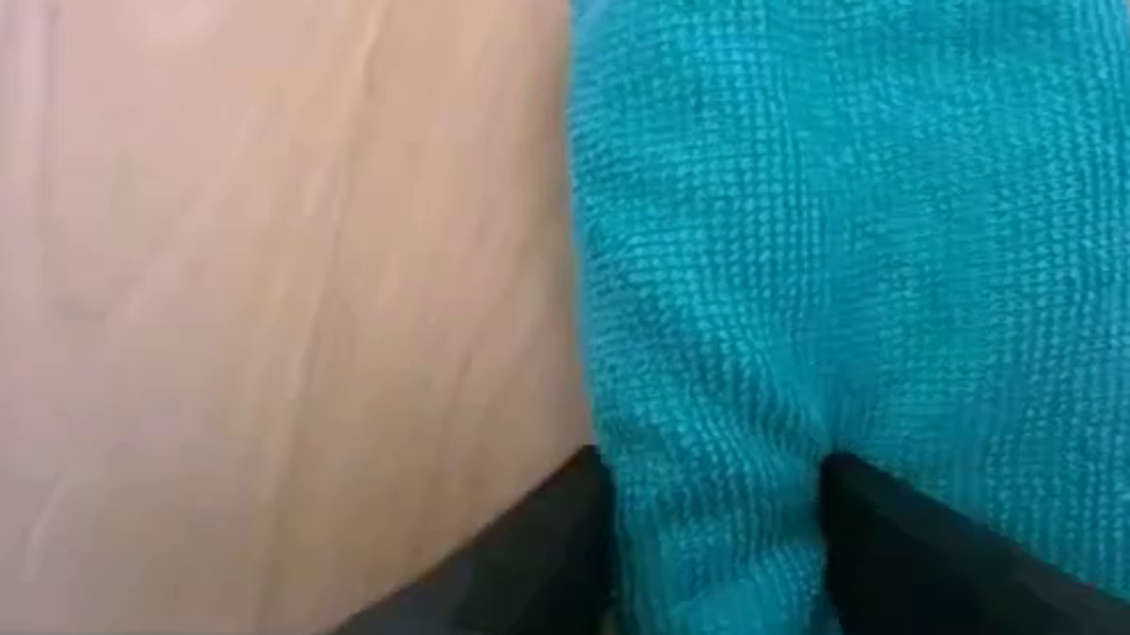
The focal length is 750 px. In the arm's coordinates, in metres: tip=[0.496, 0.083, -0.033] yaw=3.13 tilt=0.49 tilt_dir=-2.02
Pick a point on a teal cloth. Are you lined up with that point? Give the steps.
Teal cloth: pixel (876, 248)
Where the gripper would land: (730, 501)
Gap right in the image ≈ 0.015 m
Gap up in the image ≈ 0.034 m
Image right, in the arm's axes = (cos(yaw), sin(yaw)) = (cos(3.13), sin(3.13)) = (-1.000, 0.012)
Image up, in the arm's axes = (-sin(yaw), cos(yaw)) = (-0.012, -1.000)
Move = gap right × image right + gap up × image up = 0.015 × (-1.000, 0.012) + 0.034 × (-0.012, -1.000) = (-0.015, -0.034) m
Goal = tip + move = (0.496, 0.083) + (-0.015, -0.034) = (0.481, 0.049) m
Length of the move = √((-0.015)² + (-0.034)²) = 0.037 m
Lined up (within 0.02 m)? 0.037 ≥ 0.02, so no
